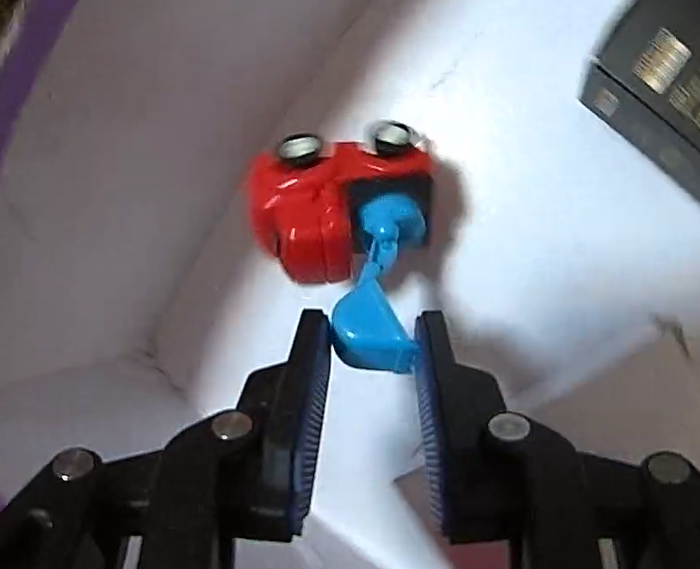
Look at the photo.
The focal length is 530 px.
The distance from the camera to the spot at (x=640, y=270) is 137 mm.
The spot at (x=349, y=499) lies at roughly 184 mm from the camera.
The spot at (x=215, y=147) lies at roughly 165 mm from the camera.
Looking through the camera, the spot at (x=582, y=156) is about 143 mm away.
